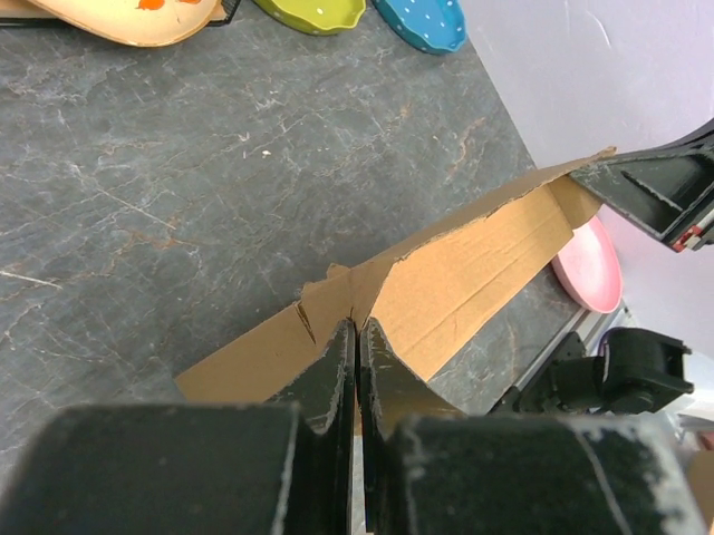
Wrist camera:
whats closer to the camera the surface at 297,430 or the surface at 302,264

The surface at 297,430.

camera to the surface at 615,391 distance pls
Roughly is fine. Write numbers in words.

Forty-eight centimetres.

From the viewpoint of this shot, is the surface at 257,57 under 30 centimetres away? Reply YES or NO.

NO.

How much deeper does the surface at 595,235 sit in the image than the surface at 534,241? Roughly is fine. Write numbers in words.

Forty-five centimetres.

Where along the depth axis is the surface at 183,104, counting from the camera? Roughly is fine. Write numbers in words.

Thirty-eight centimetres.

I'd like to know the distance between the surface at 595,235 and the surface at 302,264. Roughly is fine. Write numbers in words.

Fifty-seven centimetres.

